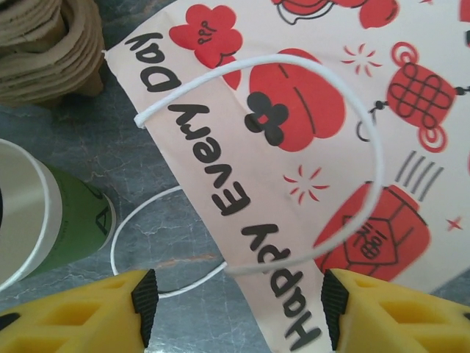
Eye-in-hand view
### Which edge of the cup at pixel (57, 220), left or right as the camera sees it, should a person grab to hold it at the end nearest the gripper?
right

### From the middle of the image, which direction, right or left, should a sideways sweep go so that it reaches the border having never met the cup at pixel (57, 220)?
right

